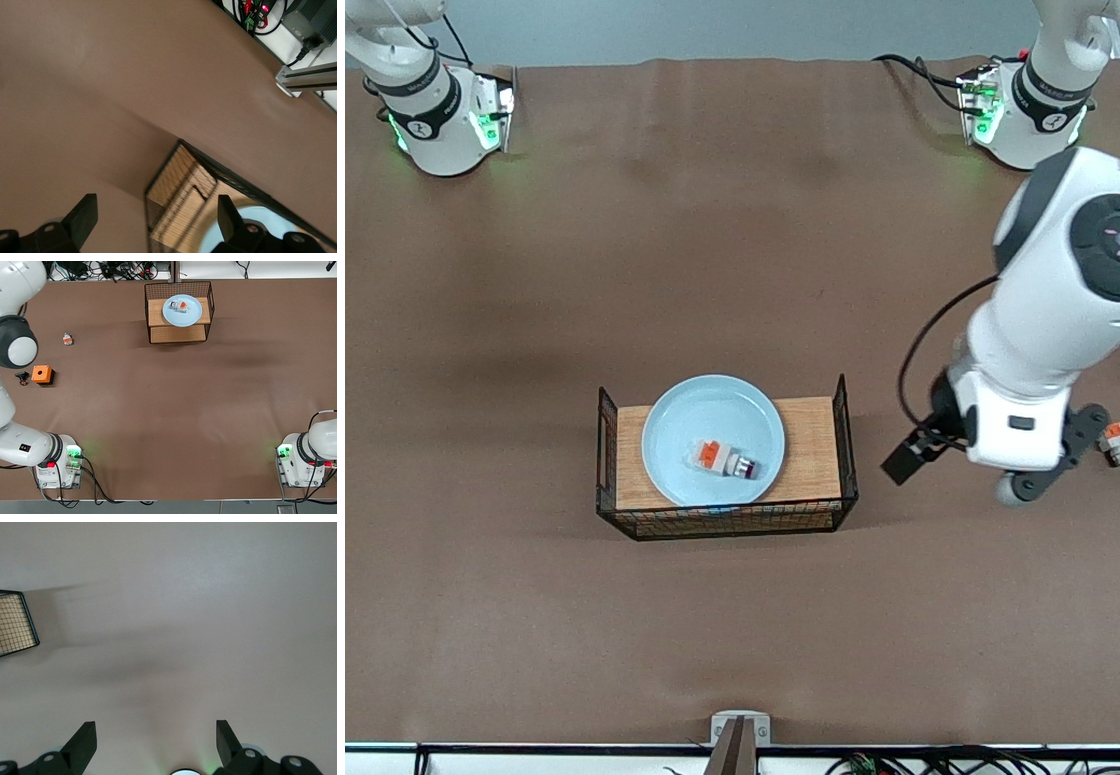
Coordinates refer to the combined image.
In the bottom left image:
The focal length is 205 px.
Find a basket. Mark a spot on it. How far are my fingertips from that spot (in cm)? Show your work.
Where the fingertips would meet: at (156, 723), depth ≈ 16.4 cm
Basket: at (18, 623), depth ≈ 56.1 cm
Ahead = object depth - fingertip depth = 56.1 - 16.4 = 39.7 cm
Right of the fingertips ≈ -40.9 cm
Down from the fingertips ≈ -13.3 cm
Straight-line distance = √(ahead² + right² + down²) = √(39.7² + (-40.9)² + (-13.3)²) = 58.5 cm
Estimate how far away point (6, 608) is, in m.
0.53
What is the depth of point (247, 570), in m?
0.55
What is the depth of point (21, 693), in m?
0.66
